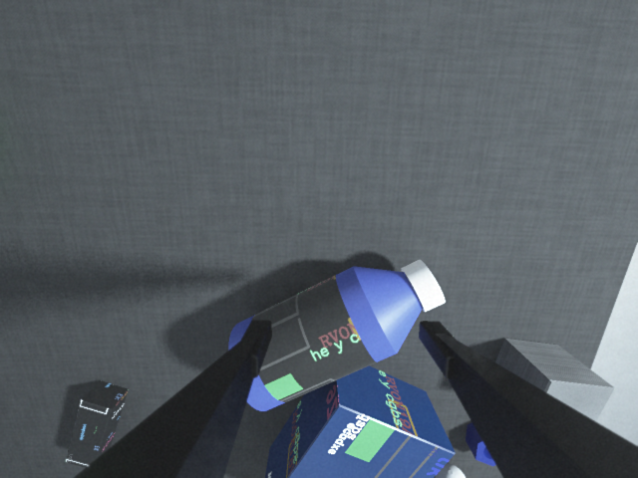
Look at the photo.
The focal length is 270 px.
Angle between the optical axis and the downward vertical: 16°
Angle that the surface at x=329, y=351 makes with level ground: 11°
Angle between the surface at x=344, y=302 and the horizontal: 51°
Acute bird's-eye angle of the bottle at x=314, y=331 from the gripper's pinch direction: 28°
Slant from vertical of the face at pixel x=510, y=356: 0°
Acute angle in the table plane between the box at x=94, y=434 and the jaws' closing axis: 66°
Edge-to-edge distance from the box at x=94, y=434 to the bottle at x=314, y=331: 126 mm
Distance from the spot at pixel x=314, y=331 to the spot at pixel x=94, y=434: 213 mm
